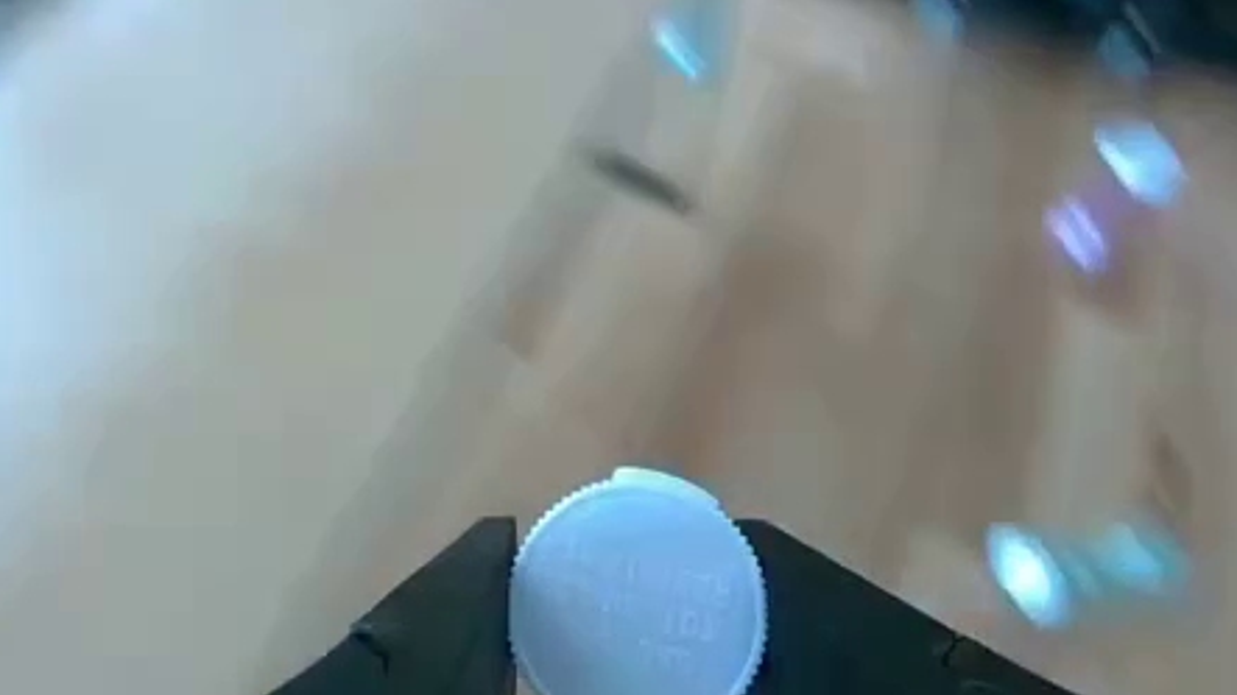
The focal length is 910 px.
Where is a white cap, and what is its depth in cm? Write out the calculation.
Position in the image: (640, 598)
Opposite edges: (531, 682), (743, 542)
Span in the image = √((743 - 531)² + (682 - 542)²) = 254 px
True span ≈ 2.5 cm
Distance from the camera = focal length · true span / span in the image = 910 · 2.5 / 254 = 9.0 cm
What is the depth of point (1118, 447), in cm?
39.1
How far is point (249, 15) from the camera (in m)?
0.304
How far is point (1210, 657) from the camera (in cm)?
34.6
